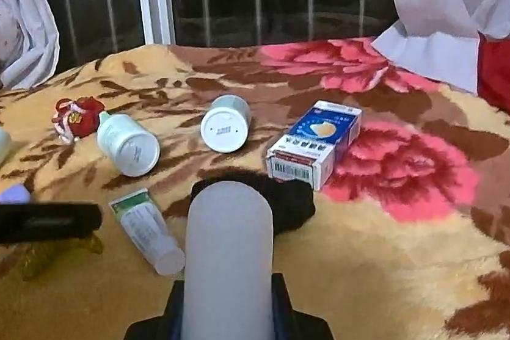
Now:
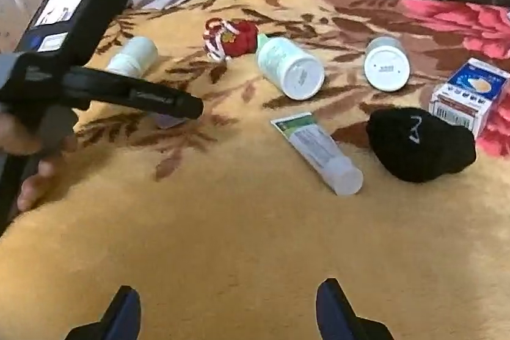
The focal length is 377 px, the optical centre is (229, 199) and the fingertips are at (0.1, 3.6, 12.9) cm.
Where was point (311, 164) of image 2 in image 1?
[137, 247]
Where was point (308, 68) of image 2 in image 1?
[141, 144]
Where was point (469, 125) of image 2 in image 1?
[308, 176]
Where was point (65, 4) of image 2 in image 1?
out of view
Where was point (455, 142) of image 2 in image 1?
[284, 201]
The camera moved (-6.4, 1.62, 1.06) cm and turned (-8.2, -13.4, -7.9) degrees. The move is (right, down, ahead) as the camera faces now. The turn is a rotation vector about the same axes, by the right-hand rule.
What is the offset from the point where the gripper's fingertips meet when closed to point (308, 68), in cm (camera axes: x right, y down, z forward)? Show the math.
Match in image 1: (141, 144)
Lens distortion: too large to triangulate
Depth ≈ 32.7 cm
Right of the camera ≈ 7.3 cm
Down from the camera ≈ -12.0 cm
Offset = (right, down, depth) - fingertips = (7.3, -12.0, 32.7) - (0.1, 3.6, 12.9) = (7.2, -15.6, 19.8) cm
Between the fingers? no
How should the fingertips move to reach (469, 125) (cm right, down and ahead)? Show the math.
Match in image 1: (308, 176)
Lens distortion: too large to triangulate
Depth ≈ 26.9 cm
Right of the camera ≈ 20.4 cm
Down from the camera ≈ -6.3 cm
Offset = (right, down, depth) - fingertips = (20.4, -6.3, 26.9) - (0.1, 3.6, 12.9) = (20.3, -9.9, 14.0) cm
Between the fingers? no
